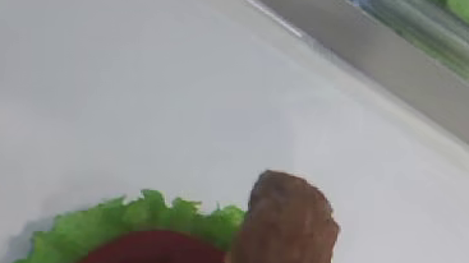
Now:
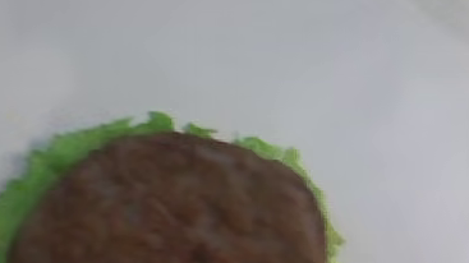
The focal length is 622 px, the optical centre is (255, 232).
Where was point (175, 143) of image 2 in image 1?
[166, 218]
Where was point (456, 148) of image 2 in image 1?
[397, 230]
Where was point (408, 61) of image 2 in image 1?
[354, 158]
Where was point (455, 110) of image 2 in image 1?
[394, 199]
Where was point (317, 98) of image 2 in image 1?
hidden
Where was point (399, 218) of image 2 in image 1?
out of view
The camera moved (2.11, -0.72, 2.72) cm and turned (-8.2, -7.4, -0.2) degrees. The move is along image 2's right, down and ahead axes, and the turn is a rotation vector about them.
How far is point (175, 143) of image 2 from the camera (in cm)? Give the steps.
Match in image 1: (166, 218)
Lens distortion: small
Corrected for the turn = (166, 218) rotated by (8.2, 7.4, 0.2) degrees = (247, 128)
Parallax in x = 247 − 175 = 72 px
Pixels from centre = 247 − 255 = -8 px
Depth = (focal length × move right − pixels from centre × move ahead) ÷ parallax = (622 × 2.11 − (-8) × 2.72) ÷ 72 = (1312.42 − (-21.76)) ÷ 72 = 1334.18 ÷ 72 = 18.5 cm
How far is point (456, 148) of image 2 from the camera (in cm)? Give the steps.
Match in image 1: (397, 230)
Lens distortion: small
Corrected for the turn = (397, 230) rotated by (8.2, 7.4, 0.2) degrees = (487, 139)
Parallax in x = 487 − 456 = 31 px
Pixels from centre = 487 − 255 = 232 px
Depth = (focal length × move right − pixels from centre × move ahead) ÷ parallax = (622 × 2.11 − 232 × 2.72) ÷ 31 = (1312.42 − 631.04) ÷ 31 = 681.38 ÷ 31 = 22.0 cm
